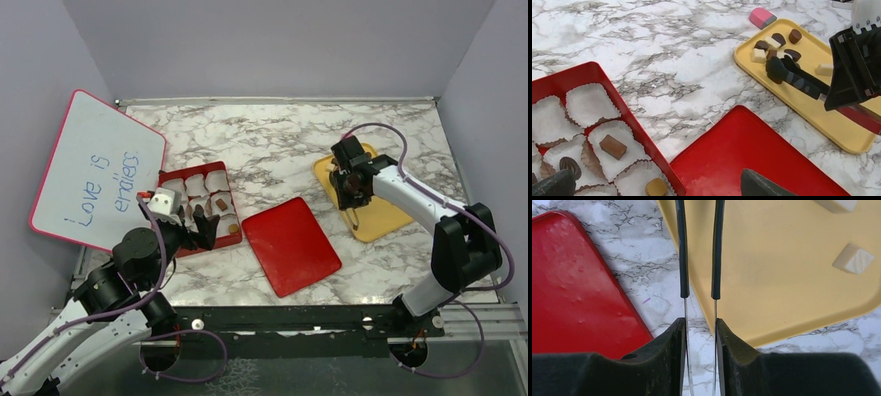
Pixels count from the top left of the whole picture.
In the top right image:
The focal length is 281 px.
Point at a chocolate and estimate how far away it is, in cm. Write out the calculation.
Pixel: (613, 147)
Endpoints: (602, 140), (624, 154)
Size in the image = √((624 - 602)² + (154 - 140)²) = 26 px
Physical size ≈ 3.8 cm
Depth = focal length × physical size / size in the image = 281 × 3.8 / 26 = 41.1 cm
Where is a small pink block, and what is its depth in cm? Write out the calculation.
Pixel: (763, 17)
Endpoints: (753, 10), (769, 24)
Size in the image = √((769 - 753)² + (24 - 10)²) = 21 px
Physical size ≈ 4.9 cm
Depth = focal length × physical size / size in the image = 281 × 4.9 / 21 = 65.6 cm
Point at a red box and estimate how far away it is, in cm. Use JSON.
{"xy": [555, 84], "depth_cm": 41.0}
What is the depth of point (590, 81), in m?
0.440
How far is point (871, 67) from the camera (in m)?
0.357
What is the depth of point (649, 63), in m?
0.519
